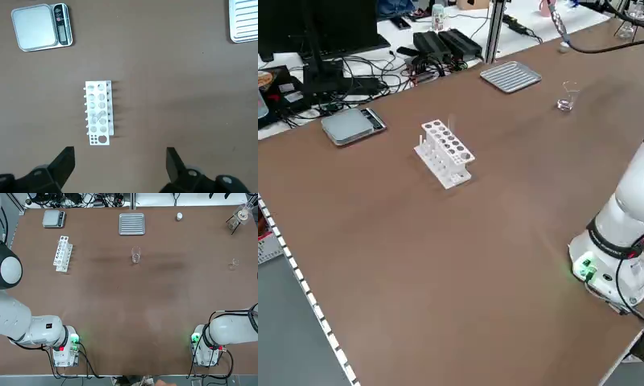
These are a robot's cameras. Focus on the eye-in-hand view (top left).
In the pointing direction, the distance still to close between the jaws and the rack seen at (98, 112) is 37.3 cm.
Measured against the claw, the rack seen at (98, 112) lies left.
